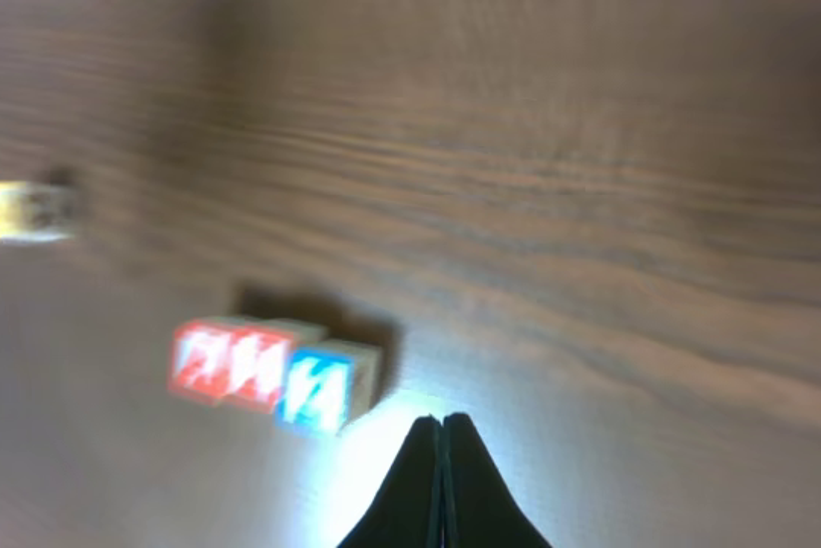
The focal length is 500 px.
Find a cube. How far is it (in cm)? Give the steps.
Pixel: (333, 372)
Opposite edges: (287, 379), (372, 396)
Size in the image = sqrt((372 - 287)^2 + (396 - 379)^2) = 87 px
Real size: about 3.8 cm
Distance from the camera = focal length * real size / size in the image = 500 * 3.8 / 87 = 21.8 cm
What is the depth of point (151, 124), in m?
0.281
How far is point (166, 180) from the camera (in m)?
0.277
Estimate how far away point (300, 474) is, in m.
0.248
